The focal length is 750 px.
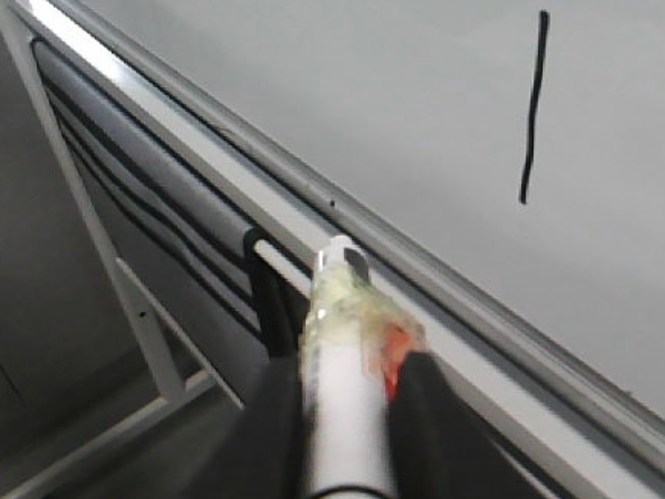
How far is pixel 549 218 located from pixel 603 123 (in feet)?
0.14

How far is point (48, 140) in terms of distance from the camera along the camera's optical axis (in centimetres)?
93.7

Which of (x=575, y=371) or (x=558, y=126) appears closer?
(x=558, y=126)

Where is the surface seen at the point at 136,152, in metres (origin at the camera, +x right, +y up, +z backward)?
(-0.158, 0.079, -0.606)

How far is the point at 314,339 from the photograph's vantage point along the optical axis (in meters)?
0.12

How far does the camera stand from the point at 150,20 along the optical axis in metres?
0.44

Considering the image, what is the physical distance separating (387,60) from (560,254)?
0.09m

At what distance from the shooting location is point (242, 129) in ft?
1.32

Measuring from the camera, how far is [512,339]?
280mm

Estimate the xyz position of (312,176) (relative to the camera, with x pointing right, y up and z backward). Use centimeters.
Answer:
(-1.0, 3.5, -36.0)

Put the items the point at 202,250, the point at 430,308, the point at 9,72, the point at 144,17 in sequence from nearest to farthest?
the point at 430,308 < the point at 144,17 < the point at 202,250 < the point at 9,72

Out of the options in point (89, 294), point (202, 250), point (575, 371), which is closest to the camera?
point (575, 371)

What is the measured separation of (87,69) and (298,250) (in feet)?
0.94

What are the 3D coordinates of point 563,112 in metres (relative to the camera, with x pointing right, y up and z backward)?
(0.065, 0.039, -0.208)

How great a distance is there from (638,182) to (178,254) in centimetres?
49.9

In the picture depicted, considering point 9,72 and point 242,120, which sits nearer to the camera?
point 242,120

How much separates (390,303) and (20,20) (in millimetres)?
723

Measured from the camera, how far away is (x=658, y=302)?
21.5cm

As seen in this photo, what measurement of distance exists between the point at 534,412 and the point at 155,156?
0.38 metres

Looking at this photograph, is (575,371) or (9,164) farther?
(9,164)

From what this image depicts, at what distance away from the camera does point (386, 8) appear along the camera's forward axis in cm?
24.9

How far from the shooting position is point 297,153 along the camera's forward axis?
36.2cm

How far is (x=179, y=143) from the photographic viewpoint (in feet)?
1.62
